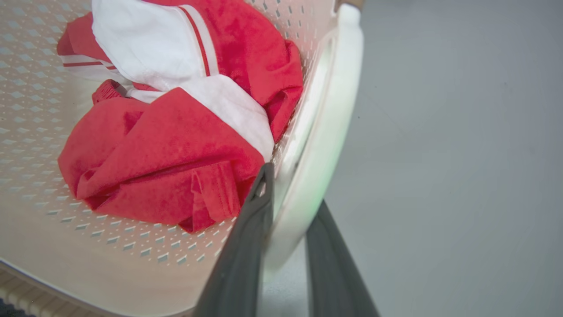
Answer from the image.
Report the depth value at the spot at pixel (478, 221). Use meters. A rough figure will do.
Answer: 0.32
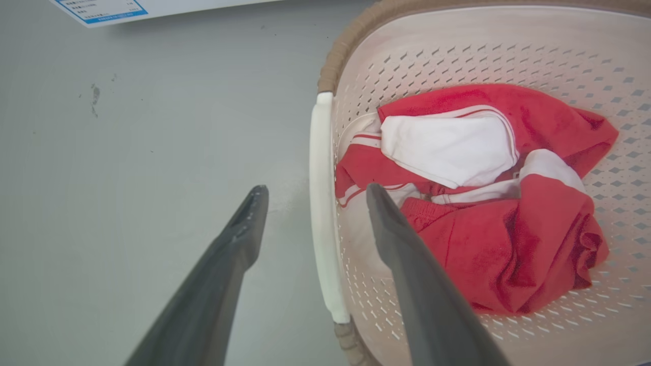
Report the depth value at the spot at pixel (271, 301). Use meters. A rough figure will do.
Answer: 0.31
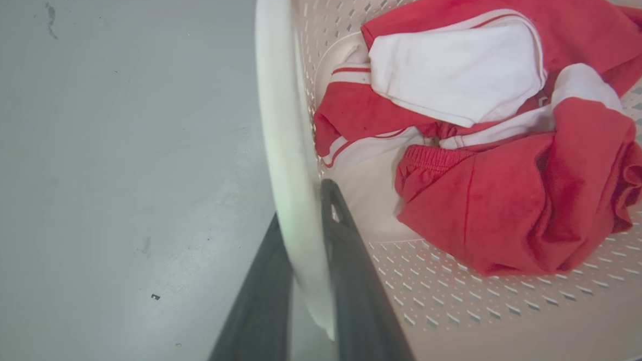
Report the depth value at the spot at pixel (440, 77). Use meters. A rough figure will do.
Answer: 0.23
